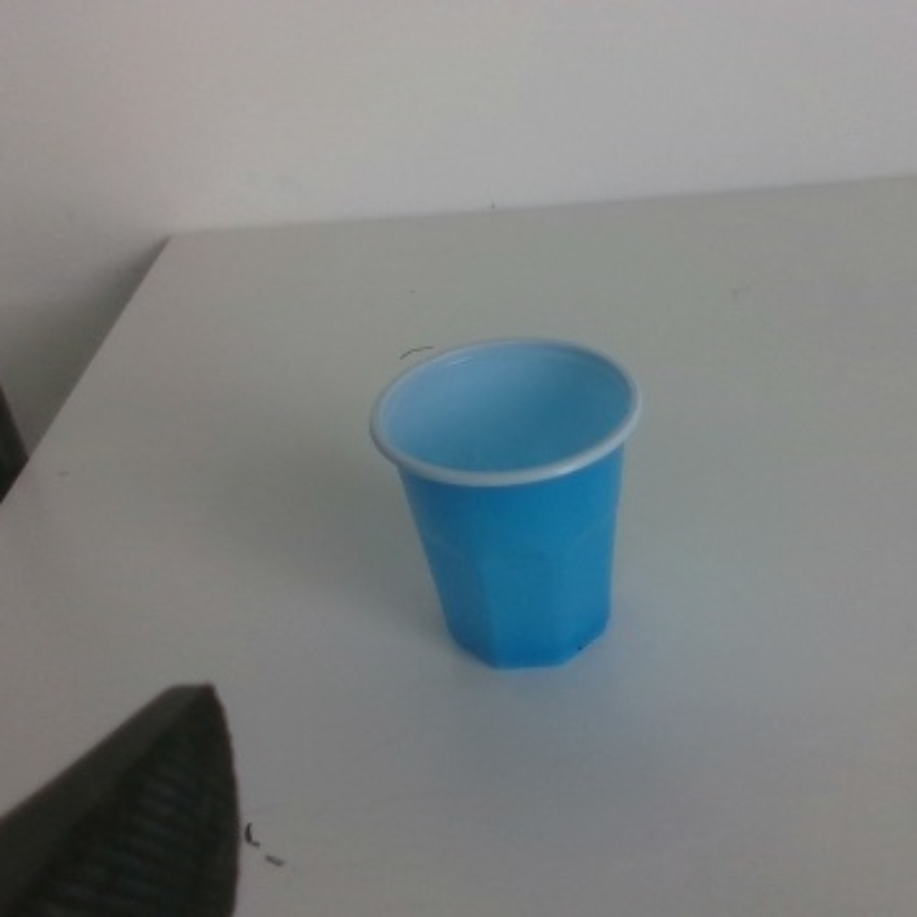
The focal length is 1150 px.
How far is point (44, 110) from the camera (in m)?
0.584
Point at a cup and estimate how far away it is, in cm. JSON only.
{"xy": [503, 421], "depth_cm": 34.5}
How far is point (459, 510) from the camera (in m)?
0.288
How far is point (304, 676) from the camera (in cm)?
33.4
